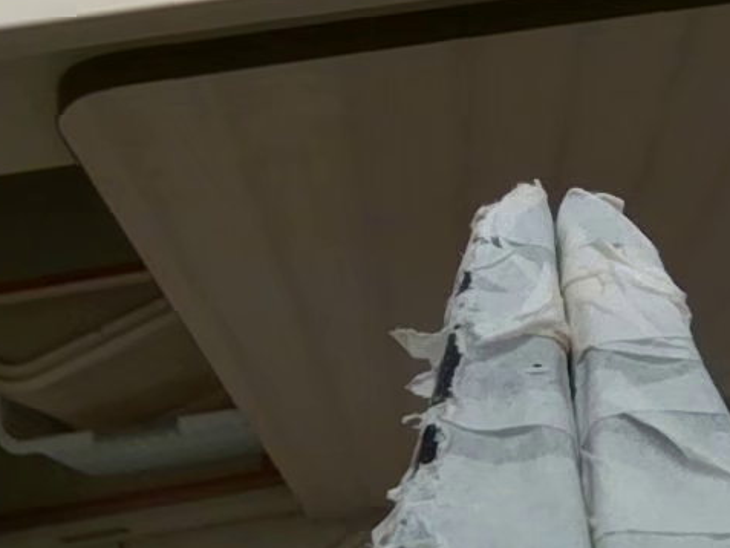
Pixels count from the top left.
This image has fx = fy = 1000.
Distance of the point at (361, 88) from camera < 20 cm? Reply YES or NO. NO.
I want to know how far the point at (221, 112) is from the camera. Answer in a sentence. The distance between the lens and the point at (221, 112) is 38 cm.
What's the depth of the open cabinet door located at (560, 107) in this frame? Answer in a sentence. The distance between the lens and the open cabinet door located at (560, 107) is 41 cm.
